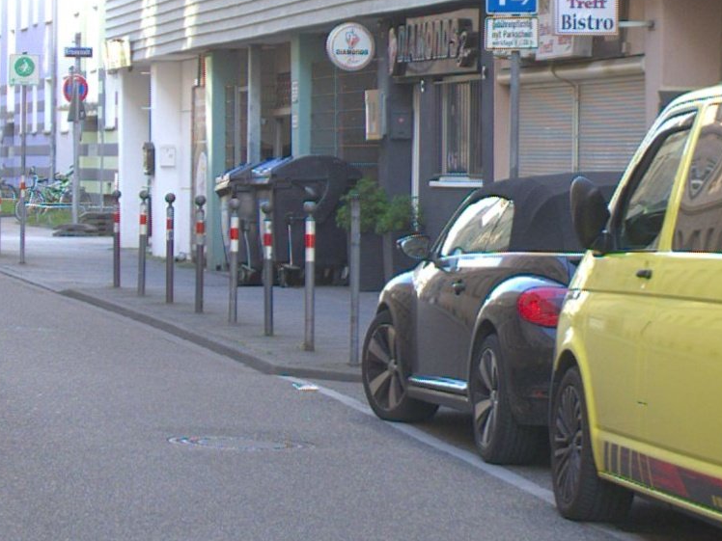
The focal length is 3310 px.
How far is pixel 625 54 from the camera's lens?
2768 cm

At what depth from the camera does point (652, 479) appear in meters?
13.4

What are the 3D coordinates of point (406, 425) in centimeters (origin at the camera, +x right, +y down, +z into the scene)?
(26, 88, 1896)

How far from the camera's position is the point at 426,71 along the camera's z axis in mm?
34356

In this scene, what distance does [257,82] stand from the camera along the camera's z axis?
148 ft

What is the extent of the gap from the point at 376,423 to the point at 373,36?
52.2ft

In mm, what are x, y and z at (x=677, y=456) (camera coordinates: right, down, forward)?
(1219, 713, 12826)

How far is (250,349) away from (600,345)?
1188 centimetres

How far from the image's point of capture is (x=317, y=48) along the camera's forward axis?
3966cm

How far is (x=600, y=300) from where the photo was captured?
14.3 meters

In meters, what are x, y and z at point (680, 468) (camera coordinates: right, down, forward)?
(1.23, 0.76, 12.78)

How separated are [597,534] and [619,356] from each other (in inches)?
29.6

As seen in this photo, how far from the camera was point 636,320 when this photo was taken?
1353 cm

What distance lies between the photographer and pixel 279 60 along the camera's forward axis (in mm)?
43085

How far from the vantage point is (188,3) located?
48262mm
